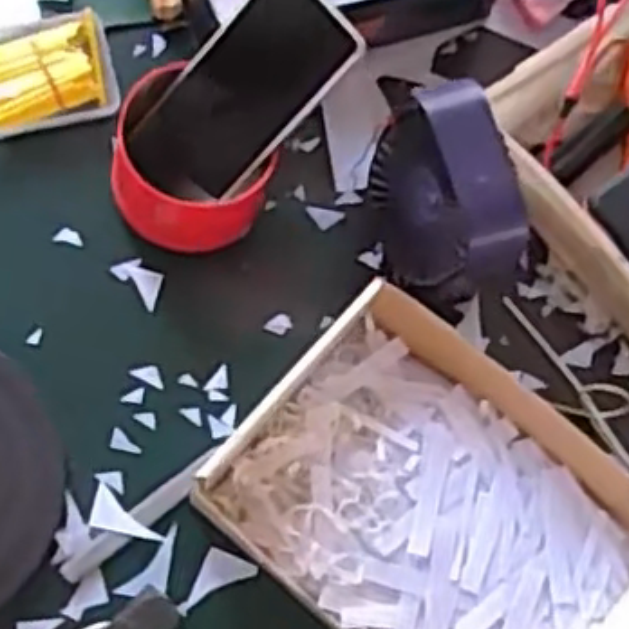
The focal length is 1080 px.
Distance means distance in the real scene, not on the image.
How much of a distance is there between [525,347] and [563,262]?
0.071m

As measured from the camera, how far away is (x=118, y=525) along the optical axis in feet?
2.168

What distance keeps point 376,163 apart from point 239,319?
13.7 cm

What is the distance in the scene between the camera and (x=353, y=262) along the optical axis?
0.742m

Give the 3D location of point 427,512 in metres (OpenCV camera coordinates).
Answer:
(0.067, 0.120, 0.657)

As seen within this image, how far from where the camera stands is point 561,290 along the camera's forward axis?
0.765 metres

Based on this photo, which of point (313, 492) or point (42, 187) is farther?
point (42, 187)

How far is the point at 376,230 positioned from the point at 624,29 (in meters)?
0.219

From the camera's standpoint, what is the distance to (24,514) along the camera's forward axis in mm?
654

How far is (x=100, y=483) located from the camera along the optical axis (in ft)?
2.198

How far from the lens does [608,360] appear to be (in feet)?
2.474

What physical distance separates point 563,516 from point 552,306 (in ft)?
0.527

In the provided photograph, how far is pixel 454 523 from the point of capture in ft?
2.151

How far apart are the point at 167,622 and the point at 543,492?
23.9 centimetres

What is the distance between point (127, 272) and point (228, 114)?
0.539 m

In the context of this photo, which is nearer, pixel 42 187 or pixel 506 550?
pixel 506 550

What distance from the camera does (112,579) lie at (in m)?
0.653

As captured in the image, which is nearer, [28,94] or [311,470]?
[311,470]

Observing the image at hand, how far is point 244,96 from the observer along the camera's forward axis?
3.965 ft

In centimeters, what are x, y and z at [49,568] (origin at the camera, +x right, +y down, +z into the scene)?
(-16.4, 15.8, 64.8)

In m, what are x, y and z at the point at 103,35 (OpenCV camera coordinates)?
(-0.147, -0.194, 0.756)
